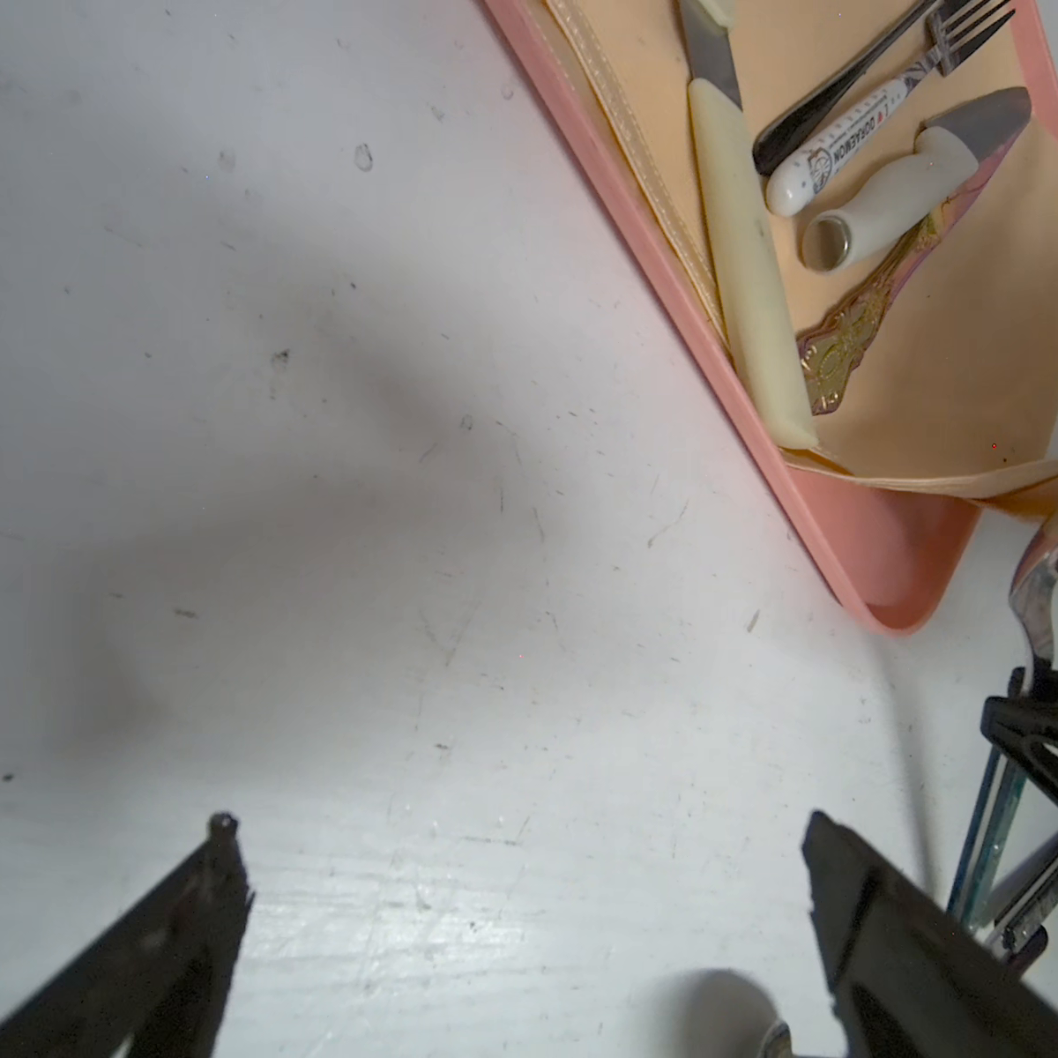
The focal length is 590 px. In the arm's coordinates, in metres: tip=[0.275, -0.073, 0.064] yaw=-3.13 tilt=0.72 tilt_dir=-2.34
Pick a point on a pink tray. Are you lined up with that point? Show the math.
Pink tray: pixel (647, 240)
Going straight down, the gripper lands at: (412, 752)
Error right in the picture ≈ 0.062 m
Error up in the picture ≈ 0.123 m
Picture right, in the arm's axes = (cos(yaw), sin(yaw)) = (cos(-3.13), sin(-3.13)) = (-1.000, -0.012)
Picture up, in the arm's axes = (-sin(yaw), cos(yaw)) = (0.012, -1.000)
Move = error right × picture right + error up × picture up = 0.062 × (-1.000, -0.012) + 0.123 × (0.012, -1.000) = (-0.061, -0.124) m
Goal = tip + move = (0.275, -0.073) + (-0.061, -0.124) = (0.214, -0.197) m
Distance to move = √((-0.061)² + (-0.124)²) = 0.138 m
Lined up (within 0.02 m)? 0.138 ≥ 0.02, so no
